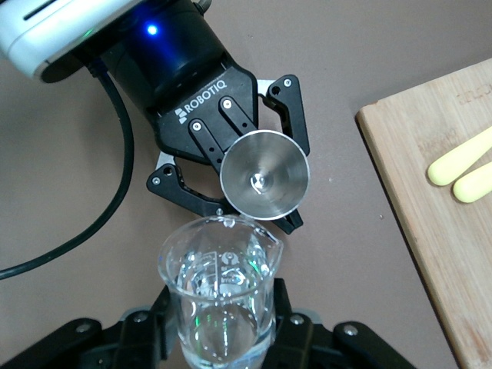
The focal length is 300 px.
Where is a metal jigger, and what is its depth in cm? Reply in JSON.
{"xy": [265, 168], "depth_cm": 17.4}
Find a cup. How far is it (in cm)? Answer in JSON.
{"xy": [219, 261], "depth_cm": 13.7}
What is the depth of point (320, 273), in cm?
27.5
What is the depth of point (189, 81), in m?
0.178
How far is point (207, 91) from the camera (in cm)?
18.7
